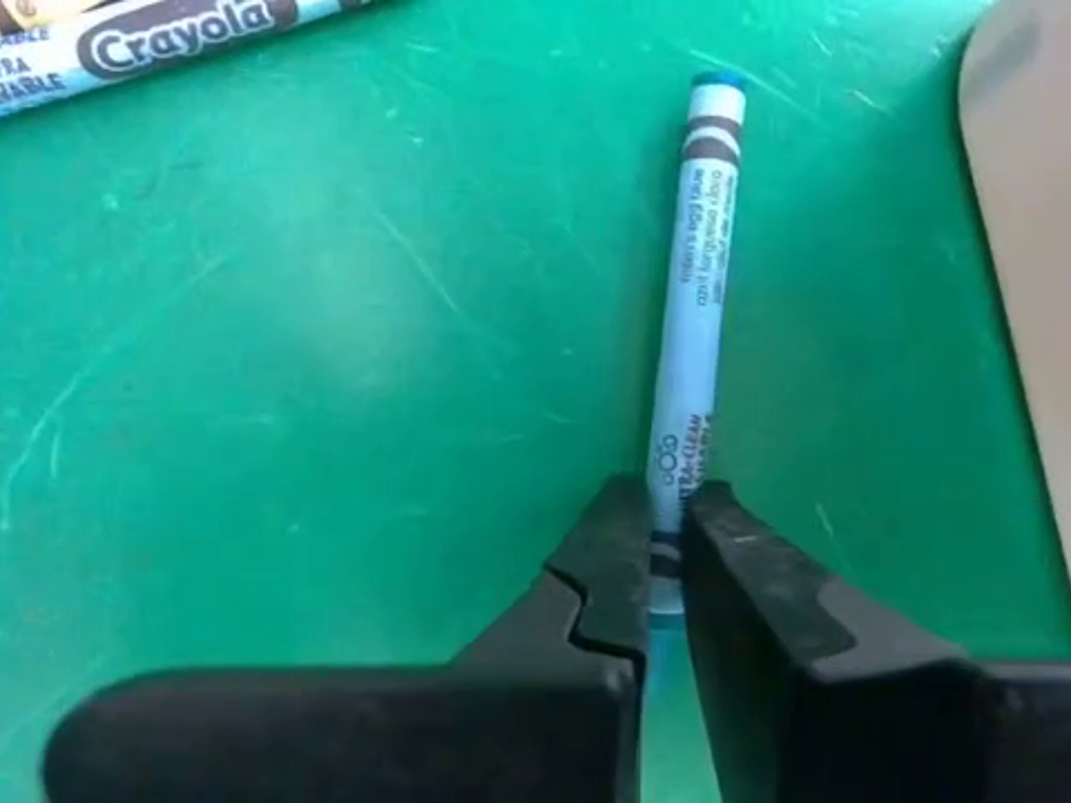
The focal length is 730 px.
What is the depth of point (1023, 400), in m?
0.119
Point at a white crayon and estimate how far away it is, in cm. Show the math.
Position in the image: (717, 97)
Endpoints: (660, 612), (720, 75)
Size in pixels = √((720 - 660)² + (612 - 75)²) = 540 px
True size ≈ 8.0 cm
Depth = focal length × true size / size in pixels = 730 × 8.0 / 540 = 10.8 cm
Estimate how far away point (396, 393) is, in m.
0.105
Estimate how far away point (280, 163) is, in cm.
10.5
